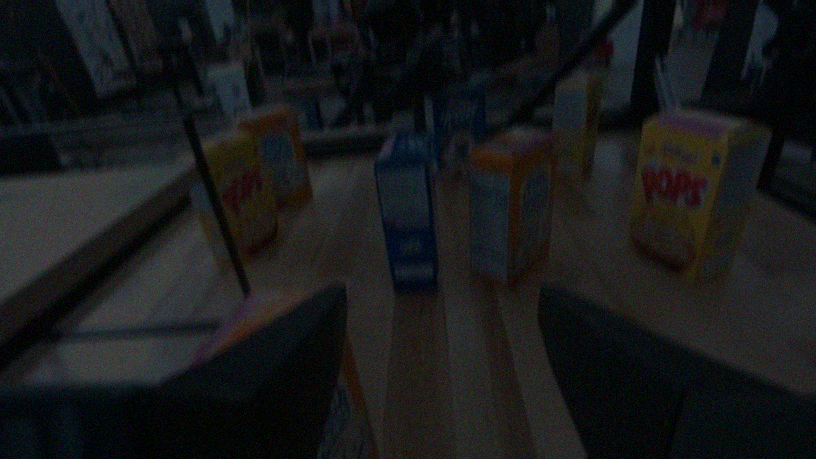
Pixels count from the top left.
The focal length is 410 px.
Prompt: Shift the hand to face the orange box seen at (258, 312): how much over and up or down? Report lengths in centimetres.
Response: 7.2 to the left and 3.1 down

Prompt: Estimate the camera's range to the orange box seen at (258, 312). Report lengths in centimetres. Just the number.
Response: 16.5

